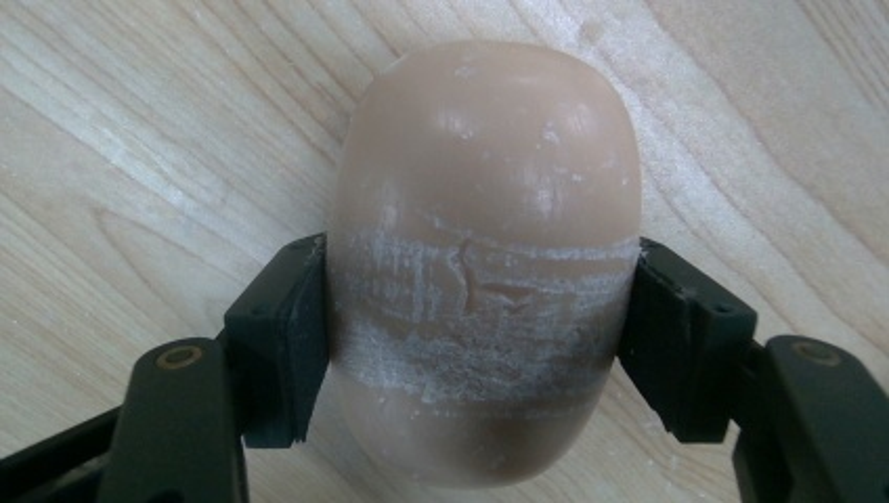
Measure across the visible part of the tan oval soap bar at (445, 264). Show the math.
Real size ≈ 4.9 cm
Edges: (328, 264), (634, 264)
Size in pixels = 634 - 328 = 306 px
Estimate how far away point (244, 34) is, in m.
0.088
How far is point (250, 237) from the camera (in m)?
0.102
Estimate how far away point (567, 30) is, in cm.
8.7
